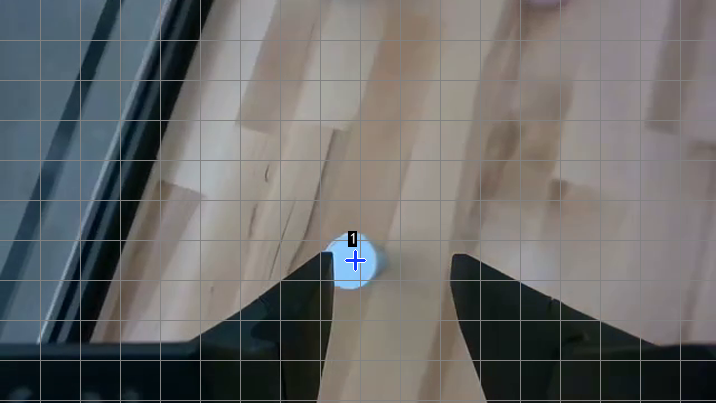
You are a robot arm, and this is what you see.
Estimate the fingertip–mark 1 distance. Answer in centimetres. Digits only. 6
